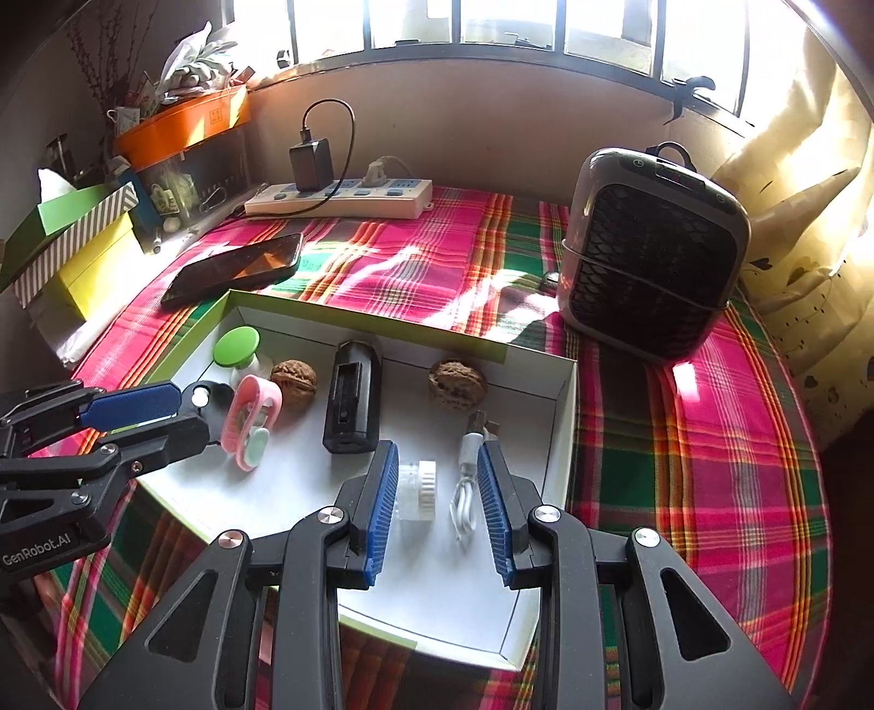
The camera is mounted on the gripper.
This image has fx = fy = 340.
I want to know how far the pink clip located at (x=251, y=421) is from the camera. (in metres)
approximately 0.155 metres

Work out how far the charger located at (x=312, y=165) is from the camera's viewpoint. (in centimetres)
approximately 34.4 centimetres

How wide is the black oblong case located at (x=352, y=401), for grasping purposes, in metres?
approximately 0.028 metres

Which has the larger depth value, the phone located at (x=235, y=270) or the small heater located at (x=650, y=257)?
the phone

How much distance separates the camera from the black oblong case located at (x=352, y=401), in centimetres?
approximately 16.7 centimetres

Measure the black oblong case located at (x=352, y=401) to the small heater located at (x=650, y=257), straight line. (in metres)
approximately 0.185 metres

